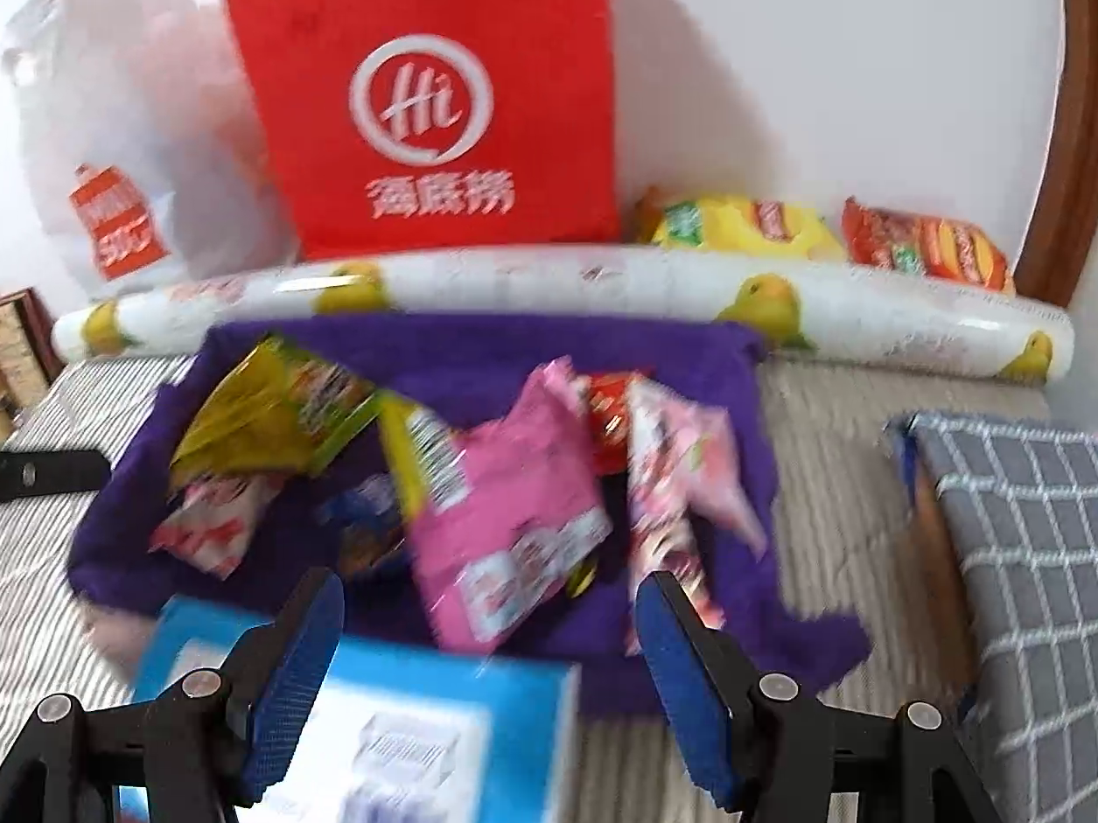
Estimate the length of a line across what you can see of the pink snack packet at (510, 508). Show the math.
Physical size ≈ 7.5 cm
Edges: (407, 530), (598, 490)
Size in the image = √((598 - 407)² + (530 - 490)²) = 195 px
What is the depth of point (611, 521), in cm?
24.6
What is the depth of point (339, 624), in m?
0.108
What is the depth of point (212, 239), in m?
0.344
